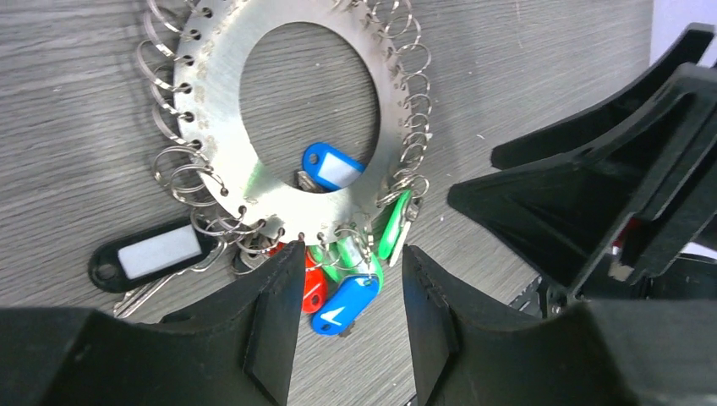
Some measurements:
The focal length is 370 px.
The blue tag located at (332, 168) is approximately 2.2 centimeters in width.
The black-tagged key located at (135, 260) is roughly 2.1 centimeters across.
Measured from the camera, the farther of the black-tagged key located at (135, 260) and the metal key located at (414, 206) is the metal key.
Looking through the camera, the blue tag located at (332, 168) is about 20.2 centimeters away.
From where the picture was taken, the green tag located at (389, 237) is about 22.8 centimeters away.
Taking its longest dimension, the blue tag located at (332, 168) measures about 3.3 centimeters.
